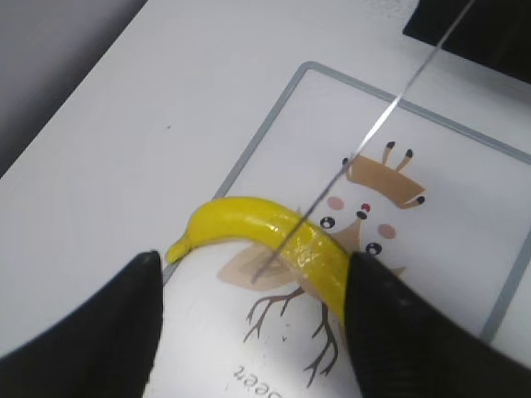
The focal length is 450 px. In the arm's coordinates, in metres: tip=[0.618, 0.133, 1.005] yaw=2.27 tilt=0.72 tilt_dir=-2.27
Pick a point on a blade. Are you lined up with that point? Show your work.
Blade: at (354, 157)
Where the gripper would land if it went straight down: (292, 315)
Gap right in the image ~ 0.052 m
Gap up in the image ~ 0.117 m
Image right, in the arm's axes = (cos(yaw), sin(yaw)) = (cos(2.27), sin(2.27)) = (-0.644, 0.765)
Image up, in the arm's axes = (-sin(yaw), cos(yaw)) = (-0.765, -0.644)
Move = gap right * image right + gap up * image up = 0.052 * (-0.644, 0.765) + 0.117 * (-0.765, -0.644) = (-0.123, -0.036) m
Goal = tip + move = (0.618, 0.133) + (-0.123, -0.036) = (0.495, 0.097) m
Length of the move = sqrt((-0.123)**2 + (-0.036)**2) = 0.128 m
Lined up (within 0.02 m)? 0.128 >= 0.02, so no
